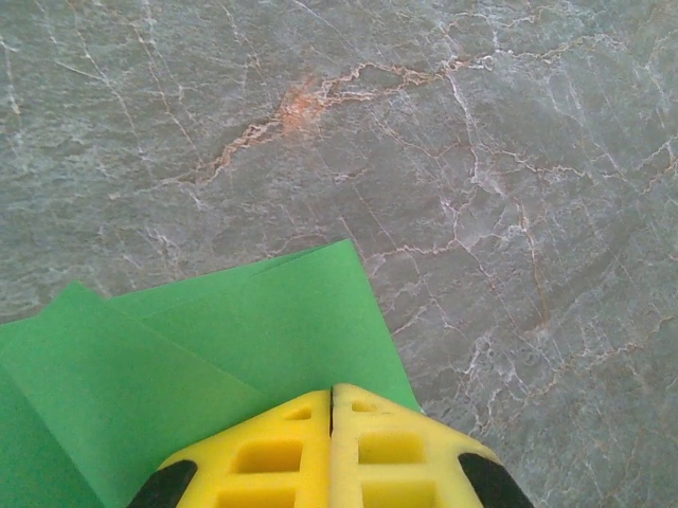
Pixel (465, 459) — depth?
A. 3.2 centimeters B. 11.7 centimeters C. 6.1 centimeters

C.

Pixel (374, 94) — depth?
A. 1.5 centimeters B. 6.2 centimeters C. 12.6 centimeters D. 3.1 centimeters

C.

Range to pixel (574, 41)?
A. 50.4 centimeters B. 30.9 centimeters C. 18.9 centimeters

C.

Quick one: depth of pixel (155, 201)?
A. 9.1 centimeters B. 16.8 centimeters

A.

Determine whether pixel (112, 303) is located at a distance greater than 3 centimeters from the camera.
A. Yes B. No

A.

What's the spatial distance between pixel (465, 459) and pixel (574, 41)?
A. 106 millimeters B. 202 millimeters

B.

